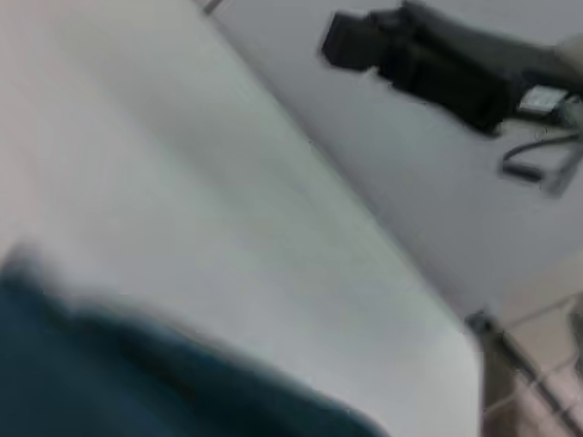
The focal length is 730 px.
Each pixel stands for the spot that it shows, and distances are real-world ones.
est. distance point 404,260 to point 50,111: 37 cm
direct distance point 368,101–point 199,42: 15 cm
more remote of point 547,357 and point 199,42: Point 547,357
point 317,286 z distance from camera: 52 cm
point 368,101/point 50,111 farther from lens: Point 368,101
